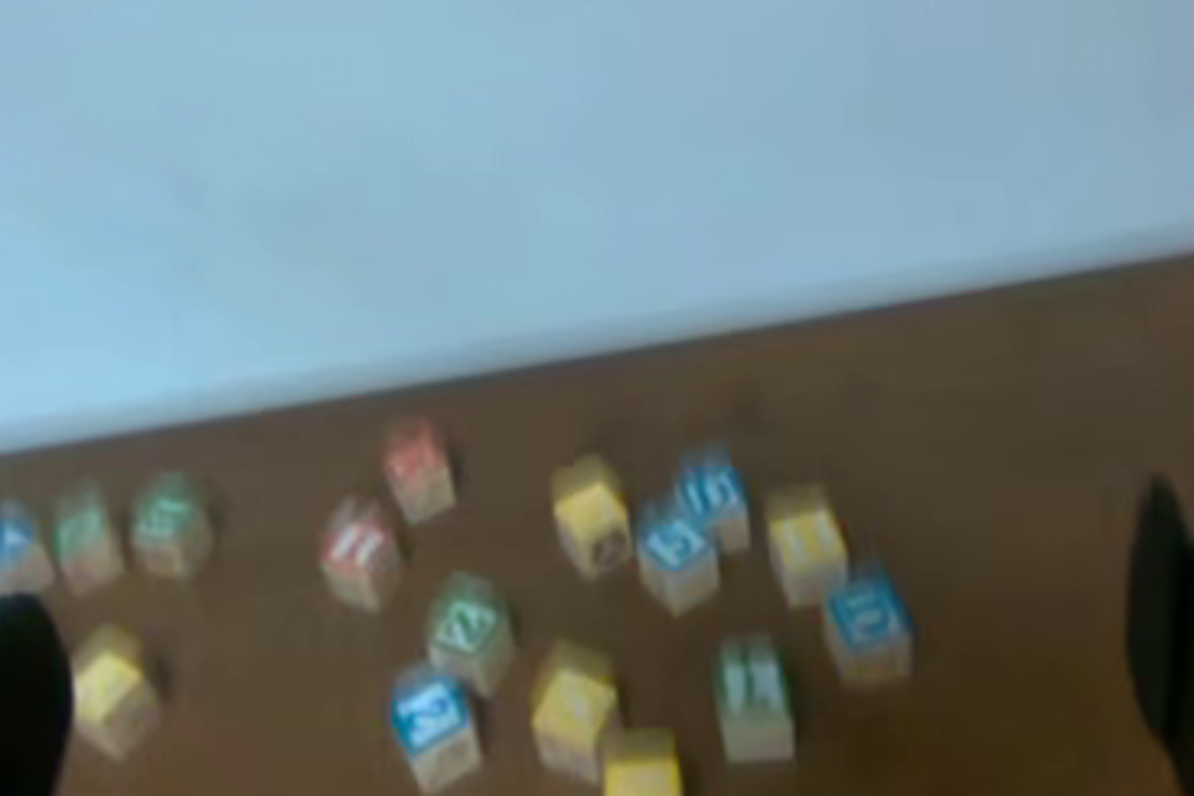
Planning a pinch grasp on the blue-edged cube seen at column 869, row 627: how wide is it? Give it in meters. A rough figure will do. Approximately 0.04 m.
